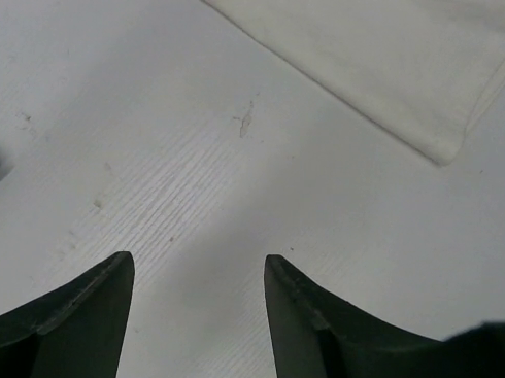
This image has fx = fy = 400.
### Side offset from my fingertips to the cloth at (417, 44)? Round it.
Right: 7 in

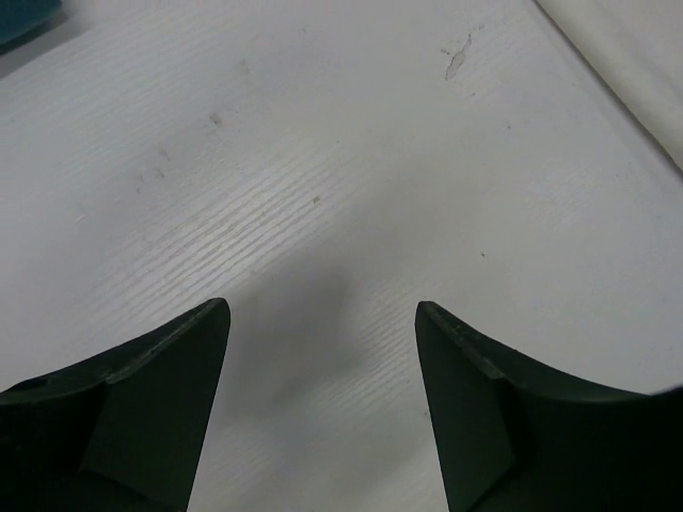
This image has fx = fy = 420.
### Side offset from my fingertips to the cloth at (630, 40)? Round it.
Right: 7 in

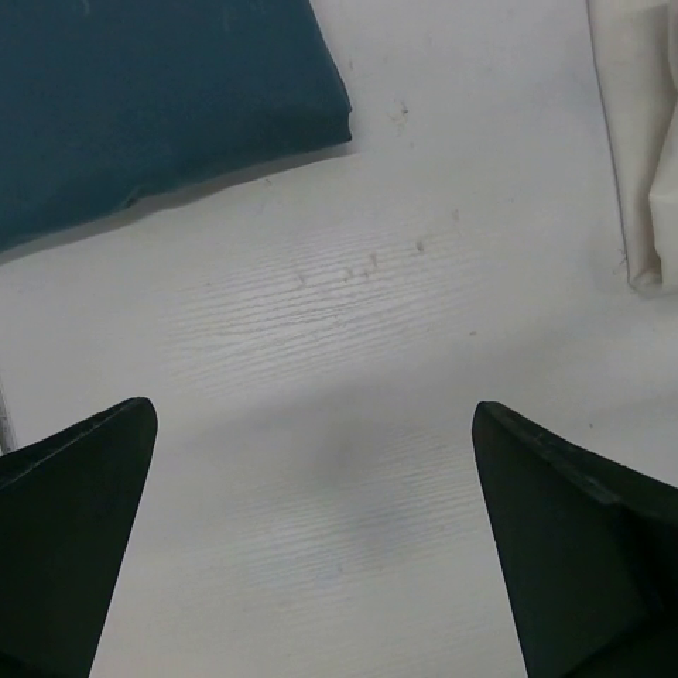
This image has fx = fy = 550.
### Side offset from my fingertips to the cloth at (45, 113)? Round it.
Left: 6 in

